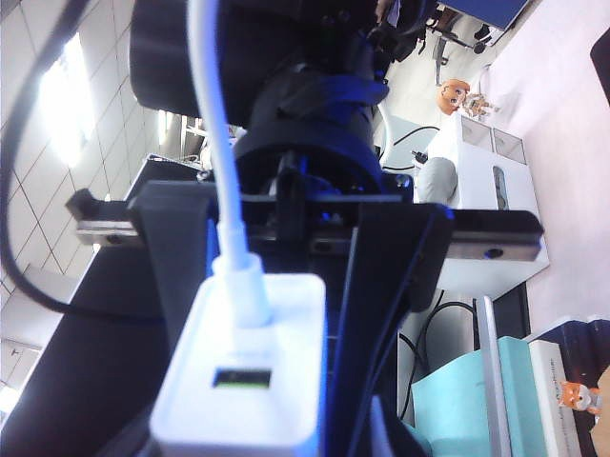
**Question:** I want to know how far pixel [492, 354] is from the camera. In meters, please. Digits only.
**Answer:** 0.430

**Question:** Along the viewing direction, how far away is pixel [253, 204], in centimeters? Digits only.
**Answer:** 15.9

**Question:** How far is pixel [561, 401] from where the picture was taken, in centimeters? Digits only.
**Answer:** 34.4

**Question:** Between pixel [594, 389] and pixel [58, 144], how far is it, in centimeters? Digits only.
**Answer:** 398.1

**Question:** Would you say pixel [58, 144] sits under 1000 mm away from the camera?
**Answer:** No

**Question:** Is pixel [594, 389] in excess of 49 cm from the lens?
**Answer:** No

